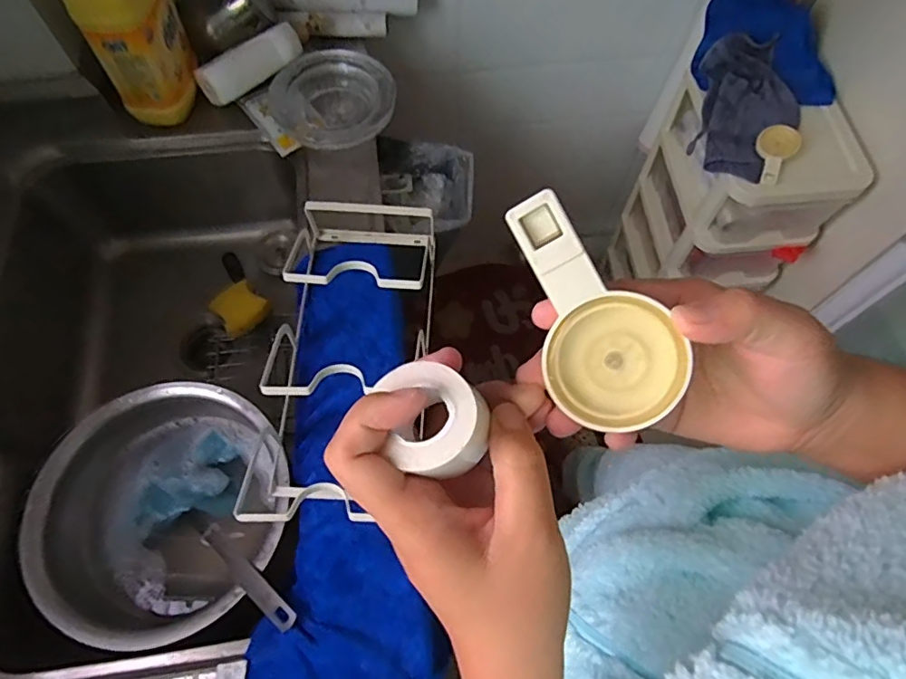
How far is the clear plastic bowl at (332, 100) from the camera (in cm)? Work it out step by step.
Edges: (267, 100), (396, 100)
Real size ≈ 19.9 cm
Apparent size = 396 − 267 = 129 px
Focal length ≈ 550 px
Depth = focal length × real size / apparent size = 550 × 19.9 / 129 = 84.8 cm
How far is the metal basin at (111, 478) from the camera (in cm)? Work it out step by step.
Edges: (20, 526), (284, 526)
Real size ≈ 33.4 cm
Apparent size = 284 − 20 = 264 px
Depth = focal length × real size / apparent size = 550 × 33.4 / 264 = 69.6 cm
